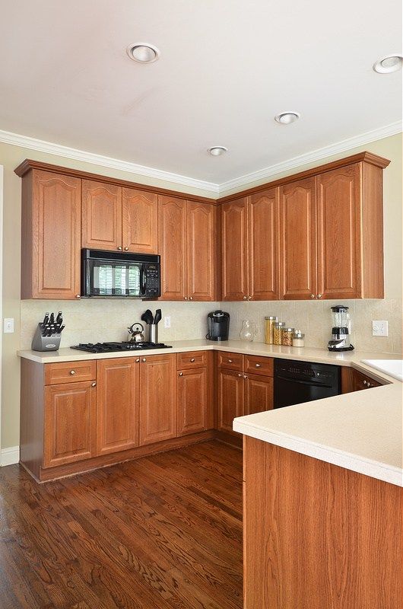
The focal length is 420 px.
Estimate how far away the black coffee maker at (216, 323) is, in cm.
448.8
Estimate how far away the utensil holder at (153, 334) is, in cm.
406.2
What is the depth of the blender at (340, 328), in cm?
346.1
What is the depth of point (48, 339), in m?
3.32
